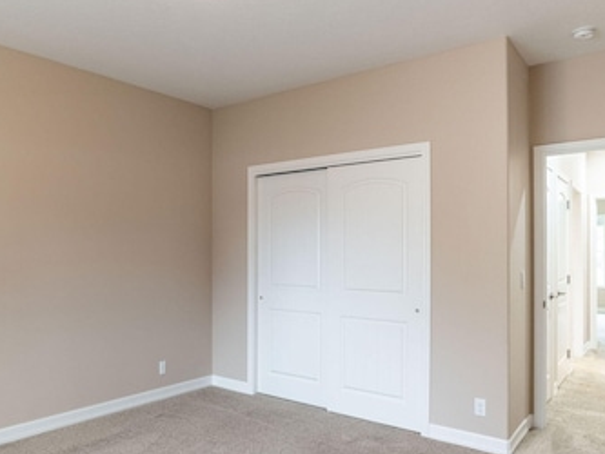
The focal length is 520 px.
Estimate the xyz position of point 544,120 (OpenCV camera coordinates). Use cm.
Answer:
(171, -77, 433)

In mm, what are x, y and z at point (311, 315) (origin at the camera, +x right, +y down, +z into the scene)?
(42, 775, 4606)

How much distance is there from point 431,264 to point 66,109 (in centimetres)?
293

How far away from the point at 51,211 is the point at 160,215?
110cm

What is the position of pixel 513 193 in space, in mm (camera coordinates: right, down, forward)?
(1351, -214, 3862)

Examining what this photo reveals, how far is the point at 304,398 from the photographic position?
4.60 metres

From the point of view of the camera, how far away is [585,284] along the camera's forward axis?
7.29 metres

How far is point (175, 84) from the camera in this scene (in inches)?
171

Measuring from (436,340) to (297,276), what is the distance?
4.24 ft

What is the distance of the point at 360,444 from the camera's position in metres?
3.68

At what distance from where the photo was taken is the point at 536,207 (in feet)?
14.1

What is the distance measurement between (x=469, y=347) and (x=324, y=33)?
232cm

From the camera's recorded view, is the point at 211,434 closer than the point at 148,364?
Yes

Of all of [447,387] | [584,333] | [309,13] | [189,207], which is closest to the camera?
[309,13]

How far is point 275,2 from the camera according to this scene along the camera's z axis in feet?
9.92

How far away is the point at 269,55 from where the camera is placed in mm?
3818

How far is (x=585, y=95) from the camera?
13.9 feet

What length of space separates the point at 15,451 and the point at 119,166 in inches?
89.8

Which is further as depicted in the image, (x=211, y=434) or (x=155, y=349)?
(x=155, y=349)

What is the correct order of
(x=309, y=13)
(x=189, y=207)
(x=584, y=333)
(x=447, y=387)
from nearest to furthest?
(x=309, y=13), (x=447, y=387), (x=189, y=207), (x=584, y=333)

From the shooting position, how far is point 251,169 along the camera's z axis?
4.88m

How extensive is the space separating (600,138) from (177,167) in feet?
10.6

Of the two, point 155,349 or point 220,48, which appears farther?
point 155,349
